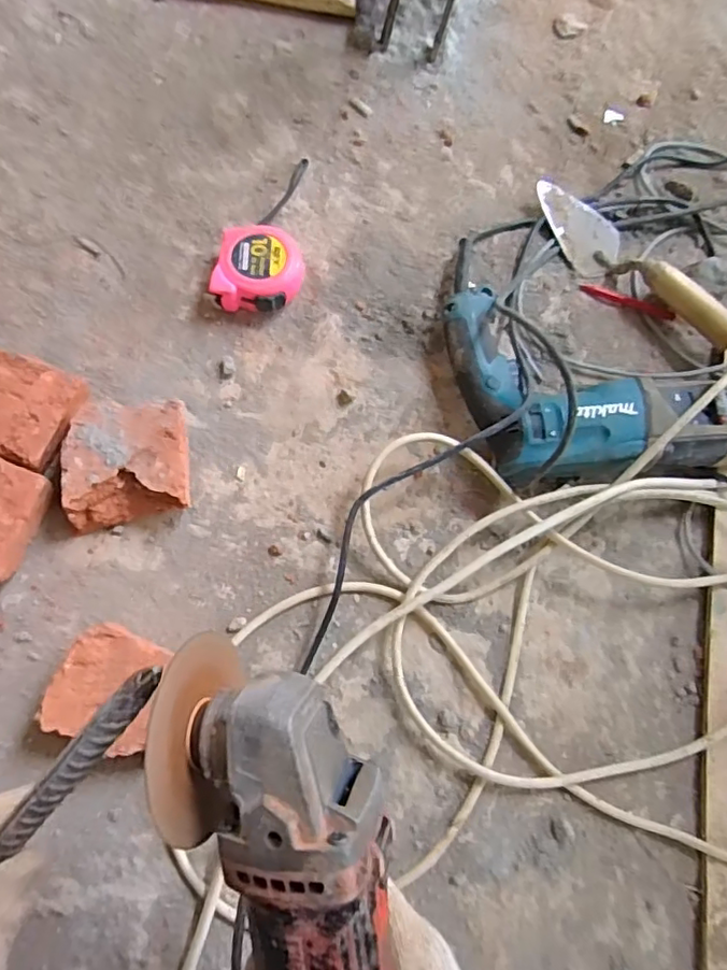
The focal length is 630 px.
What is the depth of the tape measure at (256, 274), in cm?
66.6
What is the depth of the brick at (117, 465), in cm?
59.6
